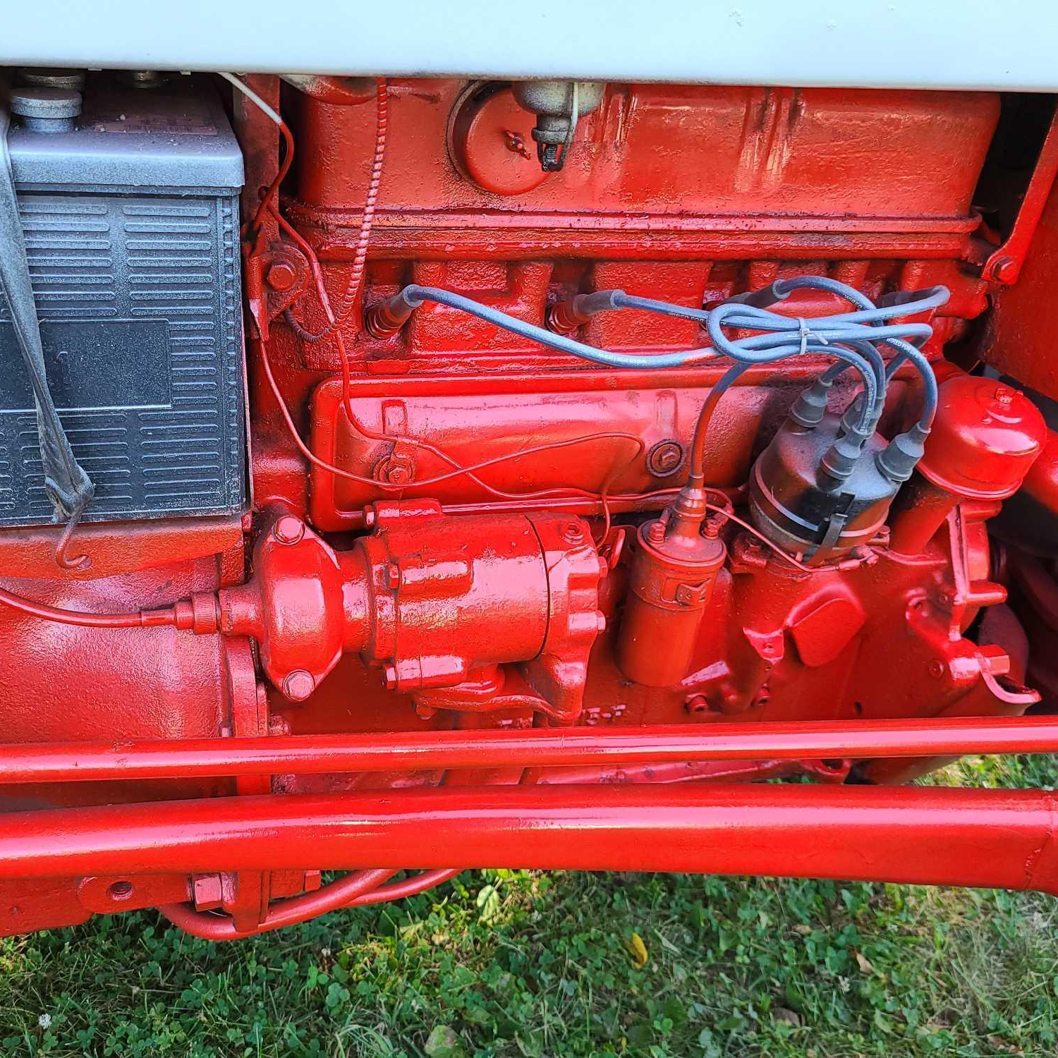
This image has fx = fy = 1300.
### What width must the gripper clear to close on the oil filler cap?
2.9 inches

